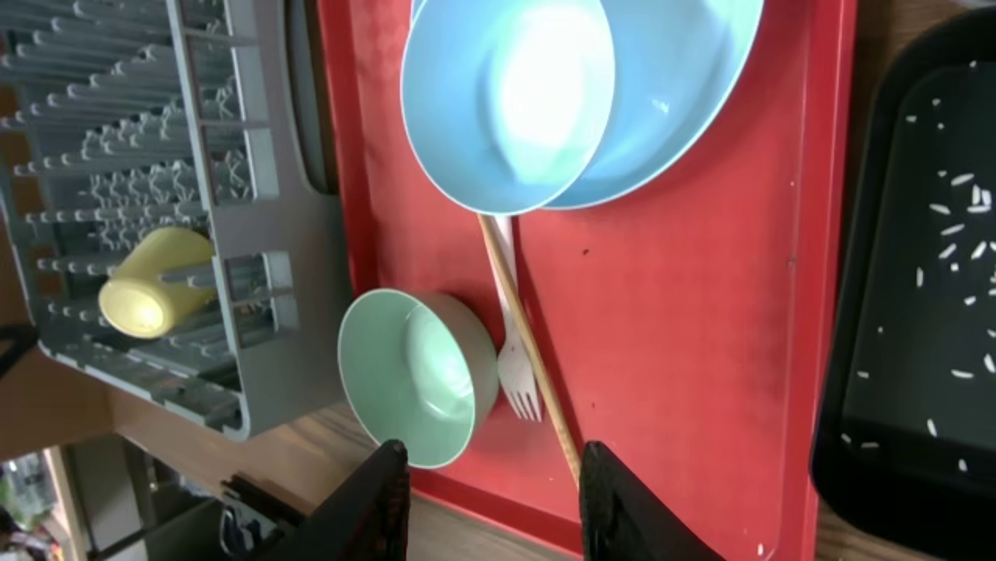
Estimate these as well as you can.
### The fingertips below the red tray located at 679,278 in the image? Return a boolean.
True.

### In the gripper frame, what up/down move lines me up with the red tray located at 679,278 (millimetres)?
Down: 34 millimetres.

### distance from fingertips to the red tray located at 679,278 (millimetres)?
189 millimetres.

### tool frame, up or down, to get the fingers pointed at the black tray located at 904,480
Down.

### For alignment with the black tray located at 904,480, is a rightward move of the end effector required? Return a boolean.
True

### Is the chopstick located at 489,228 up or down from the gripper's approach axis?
Down.

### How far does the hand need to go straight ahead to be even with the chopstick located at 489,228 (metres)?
0.216 metres.

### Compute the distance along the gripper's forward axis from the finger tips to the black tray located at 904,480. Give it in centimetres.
8.9 centimetres.

